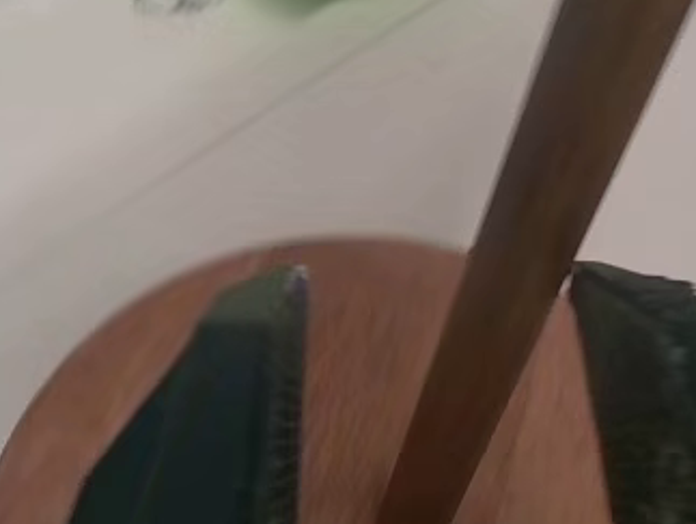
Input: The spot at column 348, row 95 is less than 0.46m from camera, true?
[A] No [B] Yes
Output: B
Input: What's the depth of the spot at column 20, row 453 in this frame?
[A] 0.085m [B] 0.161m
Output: B
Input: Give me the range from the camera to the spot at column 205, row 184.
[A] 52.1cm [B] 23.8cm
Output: B
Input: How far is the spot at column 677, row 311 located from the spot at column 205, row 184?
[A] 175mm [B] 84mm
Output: A
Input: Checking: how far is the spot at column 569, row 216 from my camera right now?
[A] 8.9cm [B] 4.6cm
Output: A
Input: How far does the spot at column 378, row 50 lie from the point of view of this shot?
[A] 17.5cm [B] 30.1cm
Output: B
